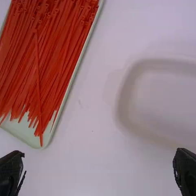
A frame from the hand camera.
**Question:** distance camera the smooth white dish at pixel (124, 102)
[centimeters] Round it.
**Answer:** 28 centimeters.

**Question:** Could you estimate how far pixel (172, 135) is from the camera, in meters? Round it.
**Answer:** 0.26 meters.

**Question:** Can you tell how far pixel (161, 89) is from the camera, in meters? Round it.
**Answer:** 0.28 meters.

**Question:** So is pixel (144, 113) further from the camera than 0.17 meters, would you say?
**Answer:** Yes.

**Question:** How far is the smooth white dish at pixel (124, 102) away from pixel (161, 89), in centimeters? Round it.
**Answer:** 7 centimeters.

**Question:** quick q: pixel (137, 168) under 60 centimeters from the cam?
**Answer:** Yes.

